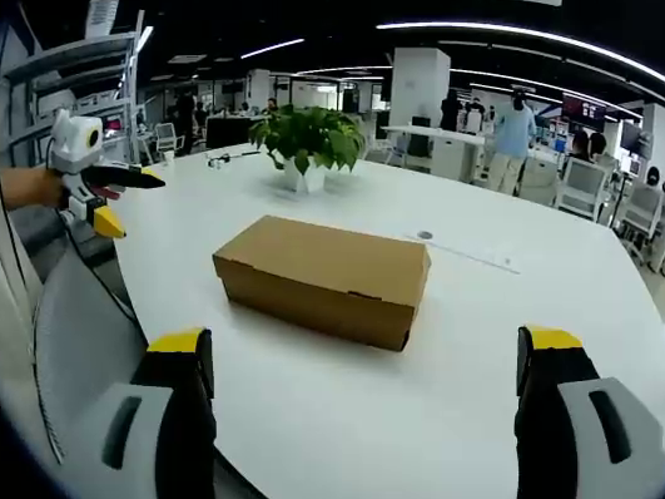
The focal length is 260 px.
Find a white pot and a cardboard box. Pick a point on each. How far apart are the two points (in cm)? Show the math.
White pot: at (302, 183), depth ≈ 86.1 cm
Cardboard box: at (346, 283), depth ≈ 31.6 cm
Gap in the image plane ≈ 26.3 cm
Depth gap = 86.1 - 31.6 = 54.5 cm
Distance = √(gap in the image plane² + depth gap²) = √(26.3² + 54.5²) = 60.5 cm
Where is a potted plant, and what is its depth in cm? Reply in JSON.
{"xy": [313, 139], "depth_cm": 77.2}
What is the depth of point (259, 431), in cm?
19.6
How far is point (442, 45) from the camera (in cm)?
471.2
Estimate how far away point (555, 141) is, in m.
4.101
